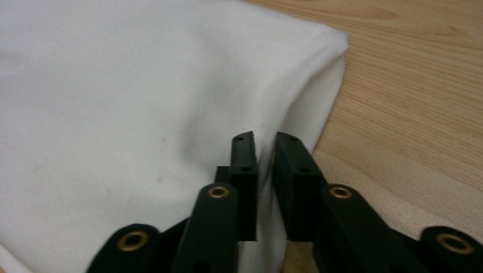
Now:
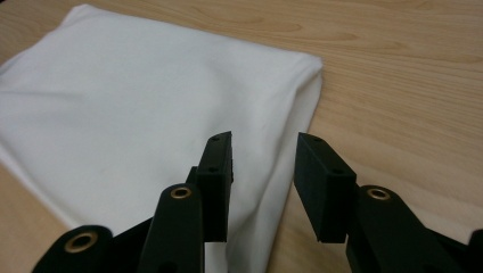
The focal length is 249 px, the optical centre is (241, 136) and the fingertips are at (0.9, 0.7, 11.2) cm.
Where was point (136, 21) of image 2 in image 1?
out of view
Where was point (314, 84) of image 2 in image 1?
[334, 72]
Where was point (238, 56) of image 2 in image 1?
[235, 20]
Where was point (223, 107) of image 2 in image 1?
[210, 92]
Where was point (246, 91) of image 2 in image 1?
[242, 72]
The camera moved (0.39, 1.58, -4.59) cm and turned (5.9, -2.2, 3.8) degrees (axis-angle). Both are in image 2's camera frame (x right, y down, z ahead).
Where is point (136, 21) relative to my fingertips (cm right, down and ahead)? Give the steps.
Same point in image 1: out of view, so can't triangulate
Estimated depth ~ 26.1 cm
Right of the camera ~ -11.1 cm
Down from the camera ~ -12.2 cm
Offset = (right, down, depth) - fingertips = (-11.1, -12.2, 26.1) - (0.9, 0.7, 11.2) = (-12.0, -12.9, 14.9) cm
Between the fingers? no
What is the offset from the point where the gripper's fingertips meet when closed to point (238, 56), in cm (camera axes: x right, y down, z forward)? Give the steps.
Same point in image 1: (235, 20)
Lens distortion: small
Without the rotation = (235, 20) rotated by (-5.9, 2.2, -3.8) degrees = (238, 50)
Disparity in y = 50 - 56 = -6 px, too small to triangulate
Estimated depth ~ 20.1 cm
Right of the camera = (x - centre x) * depth / focal length = (238 - 241) * 20.1 / 249 = -0.2 cm
Down from the camera = (y - centre y) * depth / focal length = (56 - 136) * 20.1 / 249 = -6.5 cm
Offset = (right, down, depth) - fingertips = (-0.2, -6.5, 20.1) - (0.9, 0.7, 11.2) = (-1.1, -7.2, 8.9) cm
Between the fingers? no
